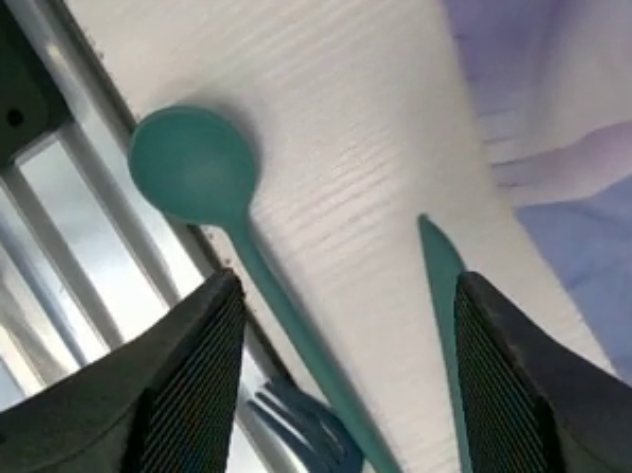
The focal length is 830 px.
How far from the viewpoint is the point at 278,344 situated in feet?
0.997

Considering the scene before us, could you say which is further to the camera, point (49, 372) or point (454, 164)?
point (49, 372)

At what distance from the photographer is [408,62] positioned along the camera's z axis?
270 mm

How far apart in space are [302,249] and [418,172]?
49 millimetres

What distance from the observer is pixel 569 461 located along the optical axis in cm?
7.2

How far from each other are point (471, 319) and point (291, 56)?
0.563ft

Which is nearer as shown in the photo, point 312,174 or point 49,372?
point 312,174

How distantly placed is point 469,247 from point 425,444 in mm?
74

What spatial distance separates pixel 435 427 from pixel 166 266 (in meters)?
0.112

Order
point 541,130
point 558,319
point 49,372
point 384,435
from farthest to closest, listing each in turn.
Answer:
1. point 49,372
2. point 384,435
3. point 558,319
4. point 541,130

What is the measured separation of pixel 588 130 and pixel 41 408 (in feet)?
0.656

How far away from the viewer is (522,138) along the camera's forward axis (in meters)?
0.264

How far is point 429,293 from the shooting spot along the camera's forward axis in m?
0.285

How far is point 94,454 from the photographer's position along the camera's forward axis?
0.073m

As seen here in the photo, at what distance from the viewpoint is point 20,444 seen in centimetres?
7.7

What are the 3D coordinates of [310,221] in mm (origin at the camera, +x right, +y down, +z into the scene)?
(-1, -5, 290)

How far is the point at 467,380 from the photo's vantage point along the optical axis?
0.436 ft

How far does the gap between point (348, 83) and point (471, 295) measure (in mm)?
157

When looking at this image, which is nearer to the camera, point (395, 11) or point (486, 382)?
point (486, 382)

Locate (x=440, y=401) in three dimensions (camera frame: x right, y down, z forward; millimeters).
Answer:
(44, 58, 293)

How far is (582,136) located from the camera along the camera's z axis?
0.817 feet

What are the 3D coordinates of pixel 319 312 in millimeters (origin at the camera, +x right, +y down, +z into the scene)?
(2, 27, 297)

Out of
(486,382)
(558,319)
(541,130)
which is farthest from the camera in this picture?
(558,319)
